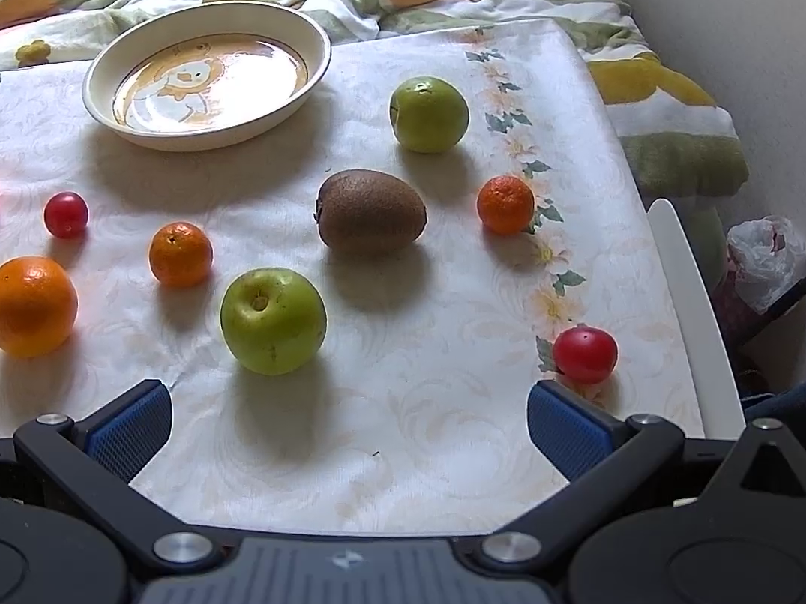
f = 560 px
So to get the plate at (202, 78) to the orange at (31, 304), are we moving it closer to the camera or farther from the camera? closer
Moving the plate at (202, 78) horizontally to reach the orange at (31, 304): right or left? left
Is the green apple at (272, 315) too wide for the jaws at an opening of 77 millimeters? nope
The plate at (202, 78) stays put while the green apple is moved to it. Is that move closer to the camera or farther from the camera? farther
